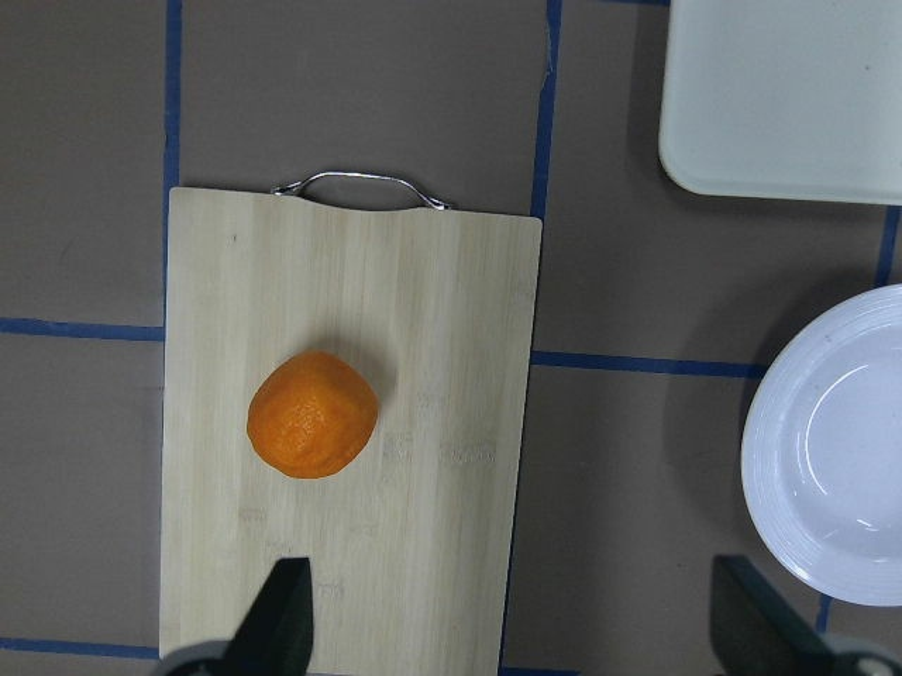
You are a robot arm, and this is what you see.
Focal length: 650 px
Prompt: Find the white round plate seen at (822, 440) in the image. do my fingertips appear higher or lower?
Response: lower

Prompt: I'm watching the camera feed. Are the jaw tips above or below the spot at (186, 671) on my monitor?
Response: above

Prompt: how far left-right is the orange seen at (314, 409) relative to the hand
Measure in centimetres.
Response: left: 9.5

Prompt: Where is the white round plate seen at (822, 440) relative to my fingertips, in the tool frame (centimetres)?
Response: right: 24.2, down: 4.6, forward: 29.5

